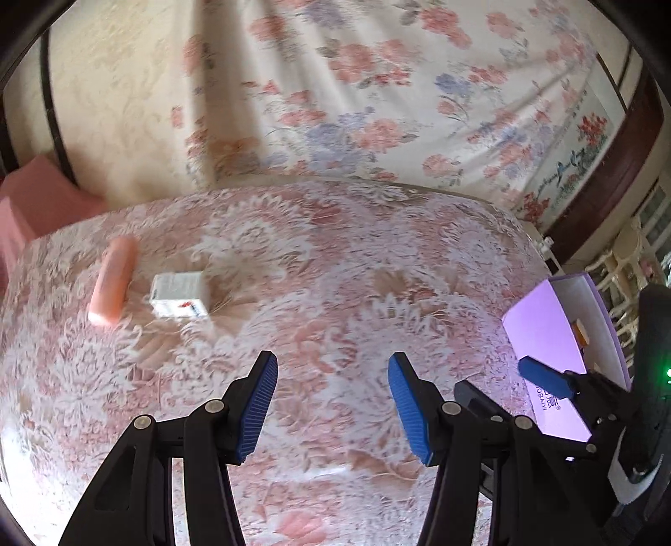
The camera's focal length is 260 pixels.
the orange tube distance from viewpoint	25.7 cm
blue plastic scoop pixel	not in view
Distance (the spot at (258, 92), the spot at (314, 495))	70.4 cm
